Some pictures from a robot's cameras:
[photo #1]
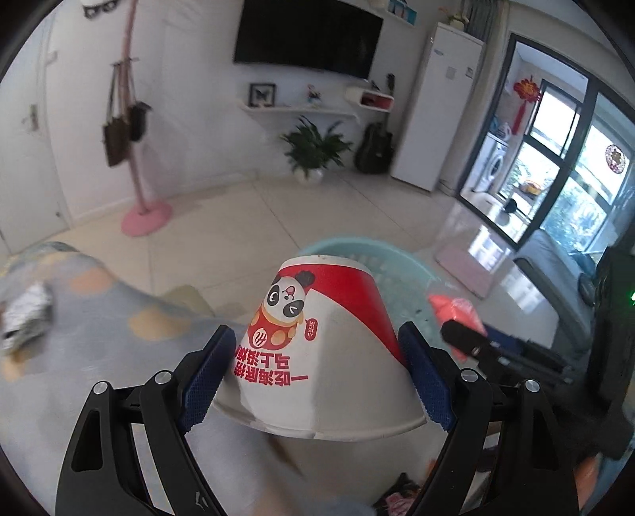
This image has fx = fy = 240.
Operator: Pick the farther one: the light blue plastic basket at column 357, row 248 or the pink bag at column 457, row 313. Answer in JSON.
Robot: {"result": "light blue plastic basket"}
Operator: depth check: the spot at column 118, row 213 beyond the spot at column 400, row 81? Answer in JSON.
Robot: {"result": false}
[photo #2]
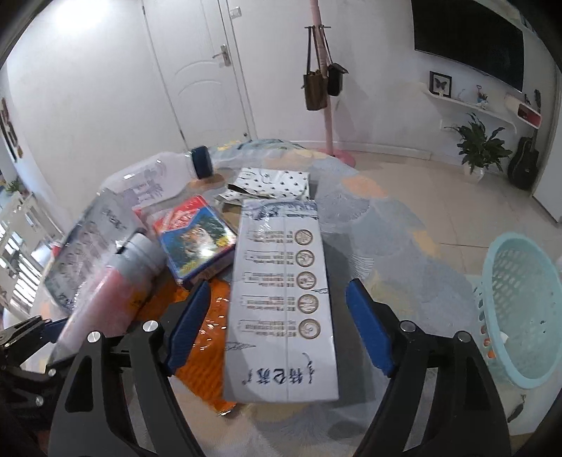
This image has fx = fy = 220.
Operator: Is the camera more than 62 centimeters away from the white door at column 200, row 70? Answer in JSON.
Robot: {"result": true}
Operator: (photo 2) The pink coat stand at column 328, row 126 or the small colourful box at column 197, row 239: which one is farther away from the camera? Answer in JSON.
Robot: {"result": "pink coat stand"}
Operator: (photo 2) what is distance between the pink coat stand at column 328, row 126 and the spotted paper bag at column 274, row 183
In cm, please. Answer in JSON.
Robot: {"result_cm": 134}
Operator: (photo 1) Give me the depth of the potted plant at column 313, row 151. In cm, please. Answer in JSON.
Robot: {"result_cm": 149}
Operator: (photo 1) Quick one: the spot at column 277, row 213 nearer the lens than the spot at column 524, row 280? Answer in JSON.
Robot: {"result": false}
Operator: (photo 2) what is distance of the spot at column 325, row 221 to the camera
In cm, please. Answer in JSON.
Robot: {"result_cm": 19}
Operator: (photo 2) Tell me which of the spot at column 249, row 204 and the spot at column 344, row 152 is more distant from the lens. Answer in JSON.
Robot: {"result": "spot at column 344, row 152"}
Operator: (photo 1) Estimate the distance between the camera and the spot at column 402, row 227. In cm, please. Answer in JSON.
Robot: {"result_cm": 168}
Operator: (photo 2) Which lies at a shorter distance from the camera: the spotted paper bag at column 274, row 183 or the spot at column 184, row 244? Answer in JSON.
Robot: {"result": "spot at column 184, row 244"}
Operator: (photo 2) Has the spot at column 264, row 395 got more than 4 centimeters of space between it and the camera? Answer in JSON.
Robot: {"result": true}
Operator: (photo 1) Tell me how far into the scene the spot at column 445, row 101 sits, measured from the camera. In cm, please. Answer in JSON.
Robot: {"result_cm": 156}
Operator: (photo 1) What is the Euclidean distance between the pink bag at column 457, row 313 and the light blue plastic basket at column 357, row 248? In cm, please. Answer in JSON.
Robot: {"result_cm": 24}
